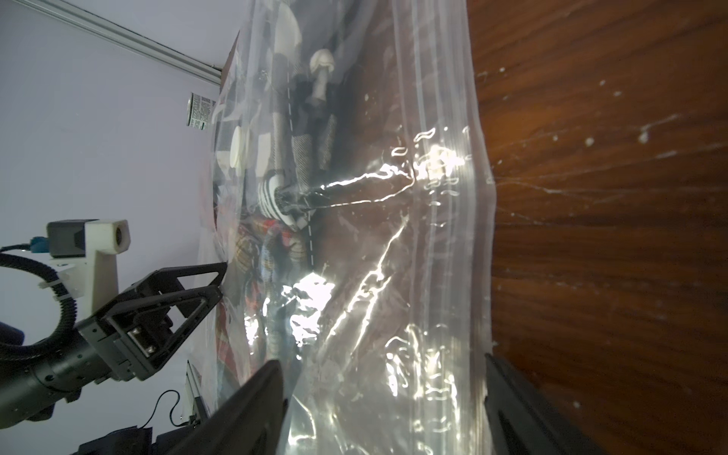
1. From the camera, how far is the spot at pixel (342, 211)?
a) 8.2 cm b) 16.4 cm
b
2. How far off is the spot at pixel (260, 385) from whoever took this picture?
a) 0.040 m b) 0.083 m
b
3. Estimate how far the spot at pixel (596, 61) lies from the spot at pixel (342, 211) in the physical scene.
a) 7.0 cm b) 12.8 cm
b
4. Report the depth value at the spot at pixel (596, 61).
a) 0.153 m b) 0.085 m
b
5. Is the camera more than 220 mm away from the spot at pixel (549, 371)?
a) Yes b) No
b
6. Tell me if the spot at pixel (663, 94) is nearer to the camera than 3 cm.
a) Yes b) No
b
